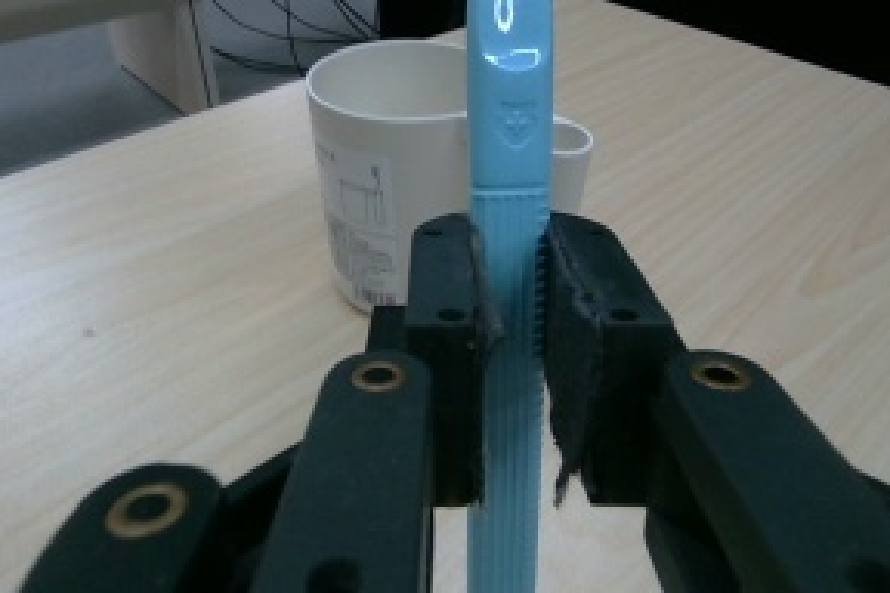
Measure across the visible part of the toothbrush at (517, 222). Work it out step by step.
Real size ≈ 1.1 cm
Edge pixels: (471, 222), (545, 222)
Apparent size = 545 - 471 = 74 px
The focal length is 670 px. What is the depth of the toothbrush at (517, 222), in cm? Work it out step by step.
Distance = focal length * real size / apparent size = 670 * 1.1 / 74 = 10.0 cm
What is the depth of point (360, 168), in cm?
23.5
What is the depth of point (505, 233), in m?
0.098
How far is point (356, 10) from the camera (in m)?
2.040
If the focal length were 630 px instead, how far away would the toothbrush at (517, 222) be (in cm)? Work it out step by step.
Distance = focal length * real size / apparent size = 630 * 1.1 / 74 = 9.4 cm
